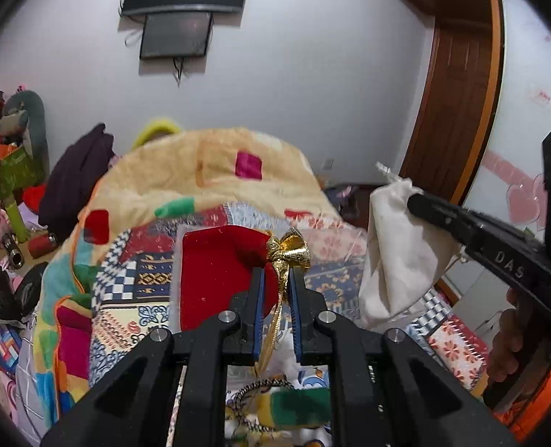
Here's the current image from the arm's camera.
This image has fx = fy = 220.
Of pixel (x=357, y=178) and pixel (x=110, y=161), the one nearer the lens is pixel (x=110, y=161).
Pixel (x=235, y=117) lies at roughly 1.33 m from the camera.
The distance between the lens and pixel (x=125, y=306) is 0.21 m.
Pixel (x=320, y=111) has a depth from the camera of 1.48 m.
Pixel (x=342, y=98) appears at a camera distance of 1.46 m.
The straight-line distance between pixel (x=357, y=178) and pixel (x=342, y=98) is 0.80 m.
